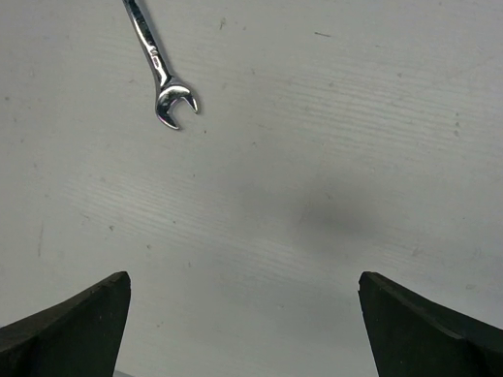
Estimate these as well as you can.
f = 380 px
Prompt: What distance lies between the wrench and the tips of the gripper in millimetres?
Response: The wrench sits 155 millimeters from the gripper's fingertips.

